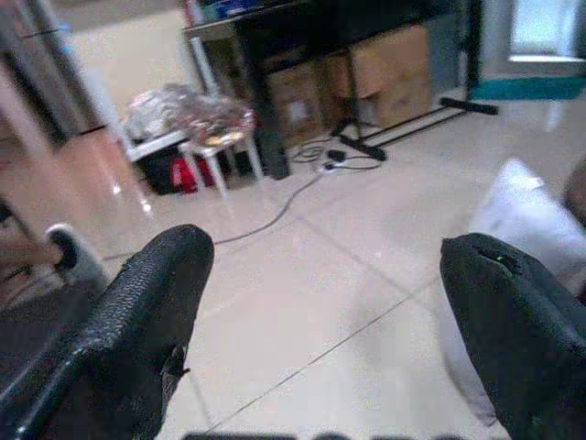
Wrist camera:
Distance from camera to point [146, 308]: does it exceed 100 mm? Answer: Nope
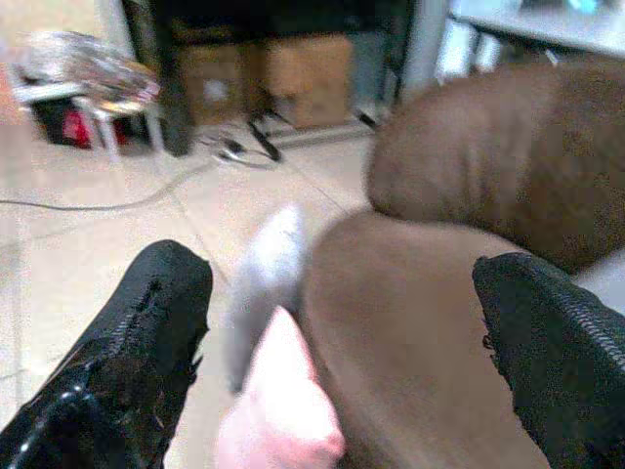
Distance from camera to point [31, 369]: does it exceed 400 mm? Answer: Yep
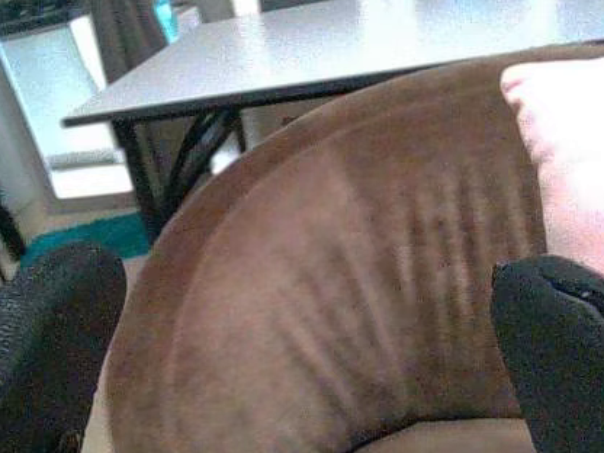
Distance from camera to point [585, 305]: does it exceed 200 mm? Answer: Nope
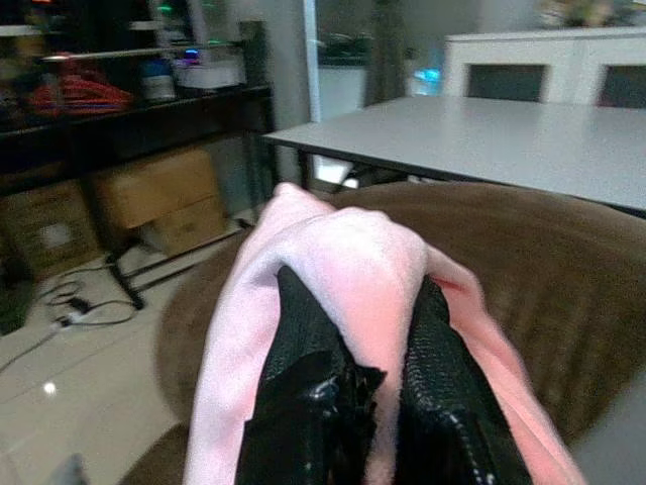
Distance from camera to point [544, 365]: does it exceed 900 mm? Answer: Nope
